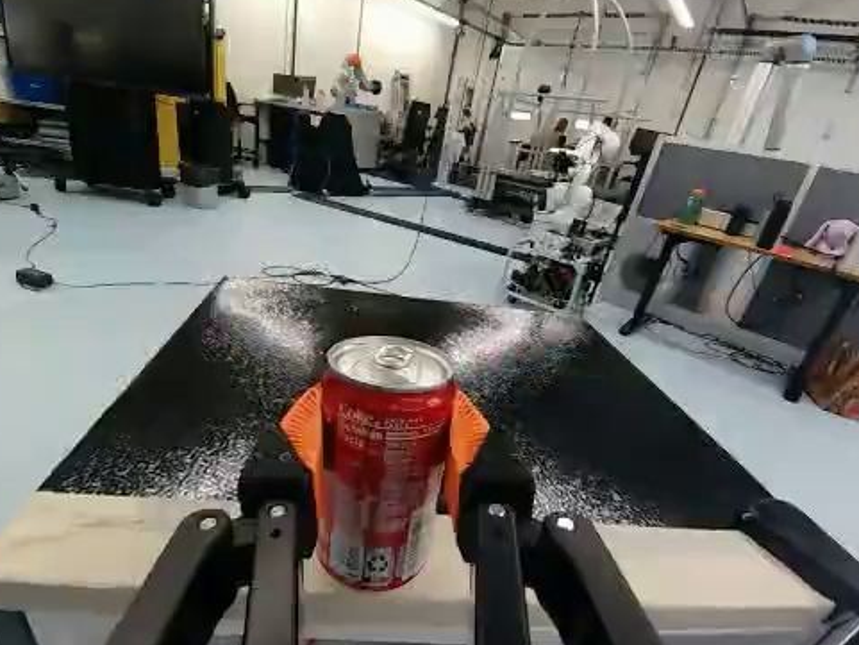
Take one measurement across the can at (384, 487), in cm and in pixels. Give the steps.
Actual size ≈ 11.6 cm
Opposite edges: (381, 589), (390, 337)
Size in the image = √((390 − 381)² + (589 − 337)²) = 252 px
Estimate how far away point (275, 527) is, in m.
0.122
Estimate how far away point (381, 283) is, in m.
2.960
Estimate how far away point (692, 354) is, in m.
2.746
